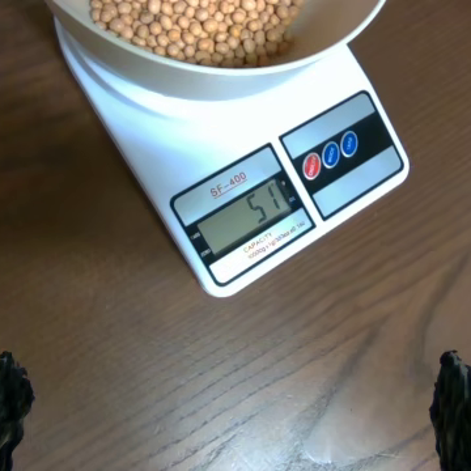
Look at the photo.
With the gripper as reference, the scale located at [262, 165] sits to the right.
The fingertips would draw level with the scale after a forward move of 16 cm.
